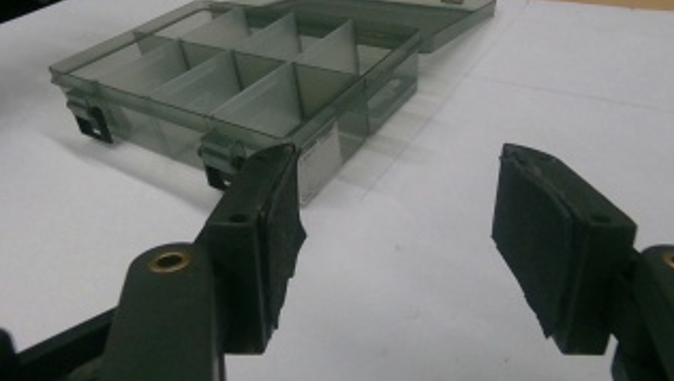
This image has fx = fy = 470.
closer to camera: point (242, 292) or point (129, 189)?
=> Point (242, 292)
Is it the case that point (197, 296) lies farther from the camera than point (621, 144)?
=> No
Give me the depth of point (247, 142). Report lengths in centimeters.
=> 21.1 centimetres
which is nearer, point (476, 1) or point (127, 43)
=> Point (127, 43)
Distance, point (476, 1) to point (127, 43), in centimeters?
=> 27.9 centimetres
